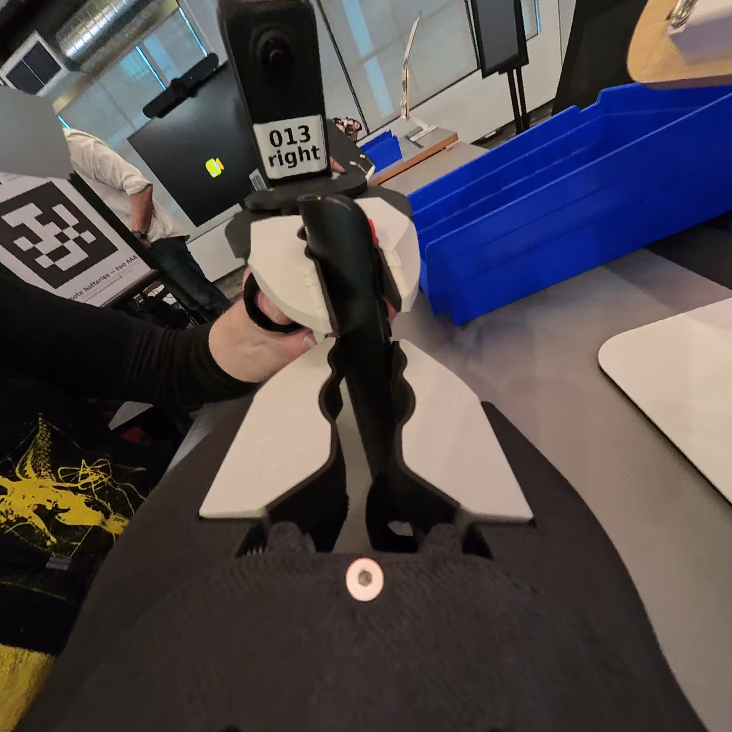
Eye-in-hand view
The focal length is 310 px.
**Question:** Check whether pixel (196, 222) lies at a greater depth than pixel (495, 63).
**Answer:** yes

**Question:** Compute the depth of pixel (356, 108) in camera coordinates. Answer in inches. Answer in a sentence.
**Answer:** Looking through the camera, pixel (356, 108) is about 157.9 in away.

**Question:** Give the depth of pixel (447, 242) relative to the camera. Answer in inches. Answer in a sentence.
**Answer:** Pixel (447, 242) has a depth from the camera of 10.5 in.

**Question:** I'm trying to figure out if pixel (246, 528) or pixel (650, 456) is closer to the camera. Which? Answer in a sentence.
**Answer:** Of the two, pixel (246, 528) and pixel (650, 456), the one nearest the camera is pixel (246, 528).

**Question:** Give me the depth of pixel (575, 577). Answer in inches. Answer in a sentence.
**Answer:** Looking through the camera, pixel (575, 577) is about 2.1 in away.

